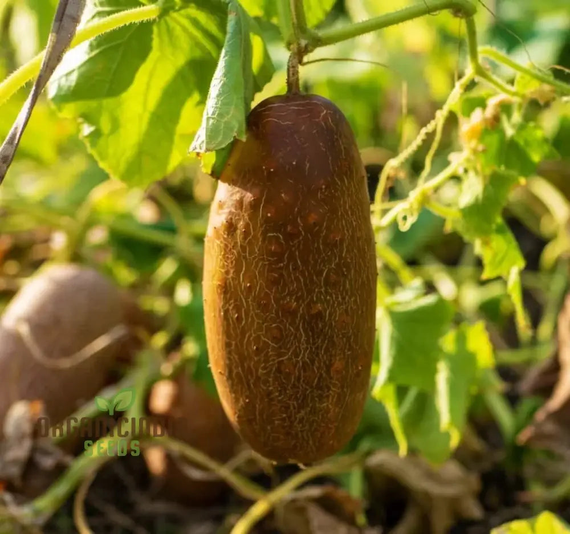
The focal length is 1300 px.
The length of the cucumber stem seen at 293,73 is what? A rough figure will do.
2 cm.
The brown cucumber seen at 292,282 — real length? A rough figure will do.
15 cm.
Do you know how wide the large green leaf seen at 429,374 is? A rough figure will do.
6 cm.
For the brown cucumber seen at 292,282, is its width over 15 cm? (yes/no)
No.
